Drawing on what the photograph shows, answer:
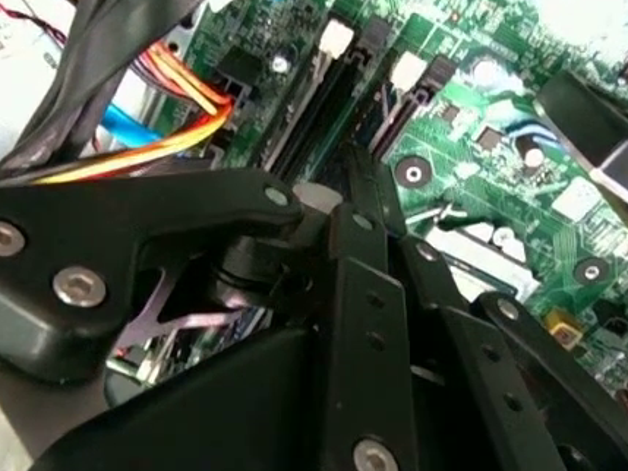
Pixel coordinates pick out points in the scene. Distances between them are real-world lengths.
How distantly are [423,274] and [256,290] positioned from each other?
0.116 ft

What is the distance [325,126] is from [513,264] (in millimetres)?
81

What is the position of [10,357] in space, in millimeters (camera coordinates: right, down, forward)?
(-37, 15, 71)

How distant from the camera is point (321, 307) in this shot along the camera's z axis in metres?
0.09

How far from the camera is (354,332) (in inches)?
3.35

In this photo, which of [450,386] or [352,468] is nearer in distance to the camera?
[352,468]

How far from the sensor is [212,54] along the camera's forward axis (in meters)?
0.17

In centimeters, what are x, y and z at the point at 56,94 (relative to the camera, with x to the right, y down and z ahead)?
(-5.4, -3.0, 12.1)

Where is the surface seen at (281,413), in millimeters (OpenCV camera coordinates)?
(-4, 23, 75)

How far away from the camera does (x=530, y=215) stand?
0.19m

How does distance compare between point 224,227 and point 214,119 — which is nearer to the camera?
point 224,227

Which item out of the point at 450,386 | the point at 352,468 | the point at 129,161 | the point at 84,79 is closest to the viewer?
the point at 352,468

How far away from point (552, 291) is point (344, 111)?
0.10 metres

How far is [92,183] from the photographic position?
0.09 meters

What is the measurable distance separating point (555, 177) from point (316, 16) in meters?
0.09

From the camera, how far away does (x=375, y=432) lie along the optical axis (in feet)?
0.23

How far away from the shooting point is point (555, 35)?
16.1 centimetres

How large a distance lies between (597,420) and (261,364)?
0.202 ft

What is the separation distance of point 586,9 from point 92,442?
0.527ft

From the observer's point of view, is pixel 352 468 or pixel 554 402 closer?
pixel 352 468

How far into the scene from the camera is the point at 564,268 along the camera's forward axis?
0.668 ft

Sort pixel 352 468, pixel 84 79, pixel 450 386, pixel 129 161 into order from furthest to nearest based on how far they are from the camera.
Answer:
1. pixel 129 161
2. pixel 84 79
3. pixel 450 386
4. pixel 352 468

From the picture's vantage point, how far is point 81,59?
0.364 feet
